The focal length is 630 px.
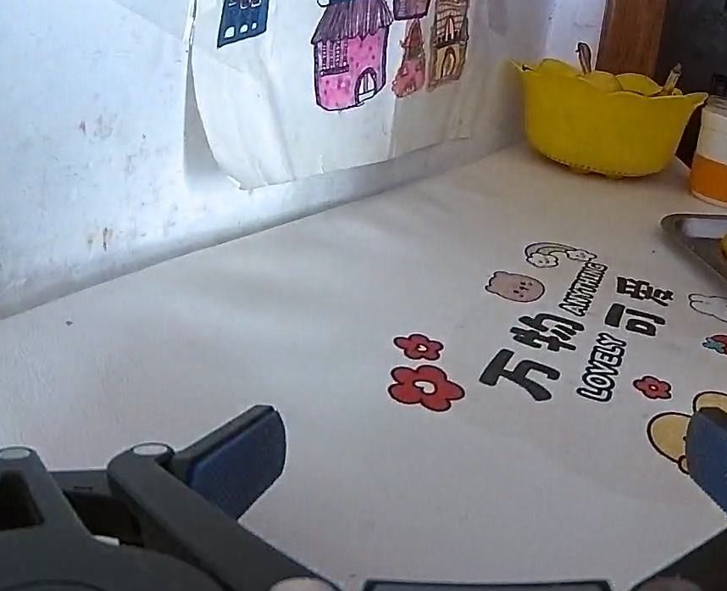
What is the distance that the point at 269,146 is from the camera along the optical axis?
0.313 m

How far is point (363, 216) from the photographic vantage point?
15.95 inches

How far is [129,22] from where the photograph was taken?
0.236 m

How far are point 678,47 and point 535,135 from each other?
414 mm

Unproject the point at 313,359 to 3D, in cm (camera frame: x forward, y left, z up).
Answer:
(24.9, 2.0, -2.5)

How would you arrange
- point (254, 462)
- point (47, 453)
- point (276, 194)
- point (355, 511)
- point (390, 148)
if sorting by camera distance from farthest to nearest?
point (390, 148) > point (276, 194) > point (355, 511) > point (47, 453) > point (254, 462)

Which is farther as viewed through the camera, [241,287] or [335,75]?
[335,75]

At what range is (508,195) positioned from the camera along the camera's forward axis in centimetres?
51.4

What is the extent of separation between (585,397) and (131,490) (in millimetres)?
210

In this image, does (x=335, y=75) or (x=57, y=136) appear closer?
(x=57, y=136)

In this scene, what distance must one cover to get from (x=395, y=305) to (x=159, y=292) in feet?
0.379

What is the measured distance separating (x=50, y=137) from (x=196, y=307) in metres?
0.092

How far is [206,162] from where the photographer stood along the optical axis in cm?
30.6

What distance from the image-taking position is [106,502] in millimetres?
89

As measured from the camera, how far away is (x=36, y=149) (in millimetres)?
220

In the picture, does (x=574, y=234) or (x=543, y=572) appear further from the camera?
(x=574, y=234)

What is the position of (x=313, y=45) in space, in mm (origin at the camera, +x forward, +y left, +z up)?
(342, 33, 142)

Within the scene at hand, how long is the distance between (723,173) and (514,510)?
19.81 inches

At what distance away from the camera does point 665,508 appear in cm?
18.8

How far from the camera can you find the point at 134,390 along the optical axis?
0.194 m

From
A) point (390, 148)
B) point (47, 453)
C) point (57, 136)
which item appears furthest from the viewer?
point (390, 148)

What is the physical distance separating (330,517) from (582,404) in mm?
123

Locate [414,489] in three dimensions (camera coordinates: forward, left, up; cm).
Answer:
(19.5, -1.5, -6.2)
